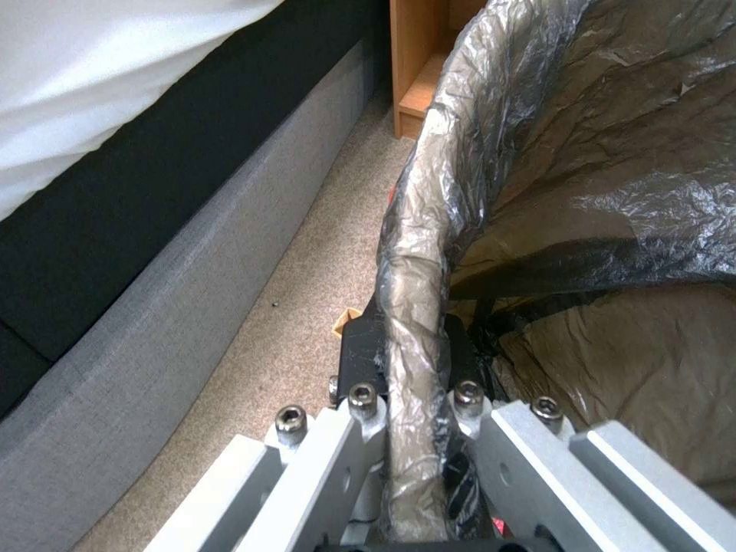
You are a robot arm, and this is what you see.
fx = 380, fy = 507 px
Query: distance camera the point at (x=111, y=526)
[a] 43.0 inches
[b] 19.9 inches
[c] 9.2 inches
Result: [b]
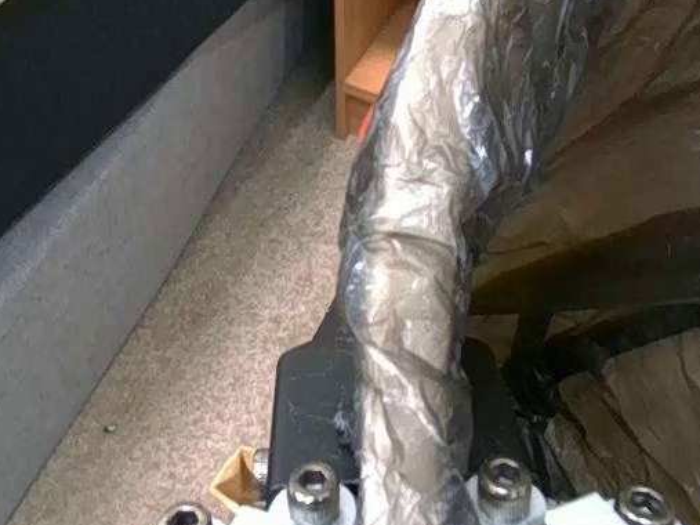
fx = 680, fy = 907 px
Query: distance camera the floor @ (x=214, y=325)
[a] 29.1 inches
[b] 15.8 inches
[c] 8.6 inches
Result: [a]
